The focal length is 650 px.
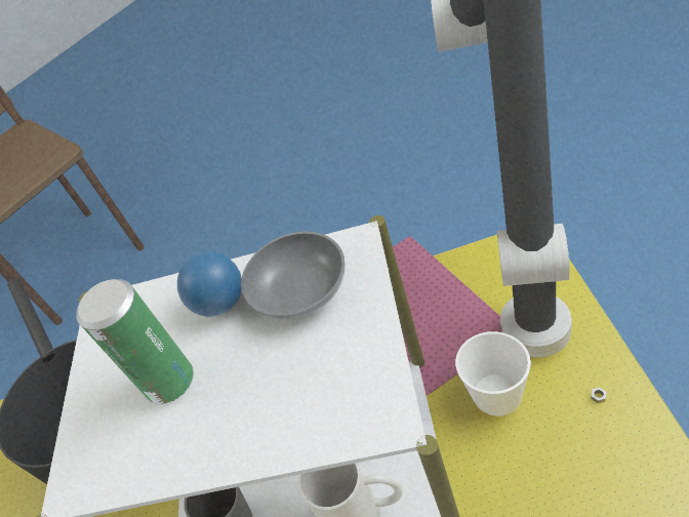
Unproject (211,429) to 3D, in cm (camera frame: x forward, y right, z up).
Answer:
(58.6, -12.1, -15.5)

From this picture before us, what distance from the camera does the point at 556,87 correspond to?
2338mm

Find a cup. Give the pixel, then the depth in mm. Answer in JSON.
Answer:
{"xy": [494, 371], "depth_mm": 875}

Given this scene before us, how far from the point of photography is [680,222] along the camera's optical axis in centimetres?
183.8

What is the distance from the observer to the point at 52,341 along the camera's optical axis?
211.5 centimetres

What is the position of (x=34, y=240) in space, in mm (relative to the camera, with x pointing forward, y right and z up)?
(2506, -1228, 71)

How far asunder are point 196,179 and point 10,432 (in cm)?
170.7

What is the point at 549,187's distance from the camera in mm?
730

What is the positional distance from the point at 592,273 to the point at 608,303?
0.10 meters

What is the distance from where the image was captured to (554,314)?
0.86 m

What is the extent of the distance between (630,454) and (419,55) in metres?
2.17

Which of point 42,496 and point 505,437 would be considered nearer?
point 505,437

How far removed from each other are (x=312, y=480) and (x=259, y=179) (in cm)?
176.9

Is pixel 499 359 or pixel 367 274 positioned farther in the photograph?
pixel 499 359

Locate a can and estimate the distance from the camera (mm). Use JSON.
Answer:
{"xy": [134, 341], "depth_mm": 544}

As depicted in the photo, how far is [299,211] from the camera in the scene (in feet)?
7.34

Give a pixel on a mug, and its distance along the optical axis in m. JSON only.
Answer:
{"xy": [340, 487], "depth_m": 0.809}

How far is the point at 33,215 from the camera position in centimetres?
261.9

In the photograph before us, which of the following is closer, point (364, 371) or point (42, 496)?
point (364, 371)

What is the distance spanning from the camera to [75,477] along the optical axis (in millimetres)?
586

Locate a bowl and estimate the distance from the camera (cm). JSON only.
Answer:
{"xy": [293, 275], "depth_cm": 68.1}
